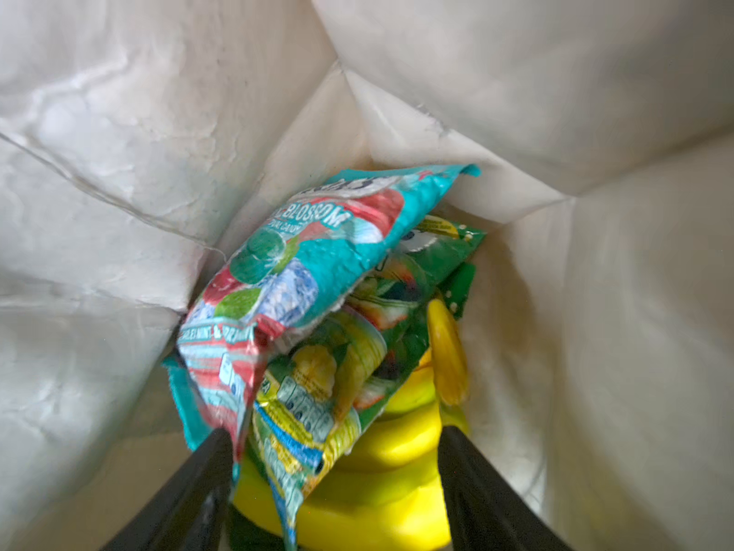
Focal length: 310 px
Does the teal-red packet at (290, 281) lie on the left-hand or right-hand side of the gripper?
Left, as far as I can tell.

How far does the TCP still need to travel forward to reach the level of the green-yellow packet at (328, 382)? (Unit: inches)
Around 1.9 inches forward.

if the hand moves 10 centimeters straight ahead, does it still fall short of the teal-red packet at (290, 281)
no

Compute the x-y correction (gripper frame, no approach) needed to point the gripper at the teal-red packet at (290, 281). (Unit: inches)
Move the gripper 0.6 inches left and 1.1 inches up.

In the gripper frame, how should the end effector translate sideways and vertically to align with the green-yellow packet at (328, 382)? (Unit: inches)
Move 0.1 inches left and 1.0 inches down.

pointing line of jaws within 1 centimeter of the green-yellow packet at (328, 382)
no

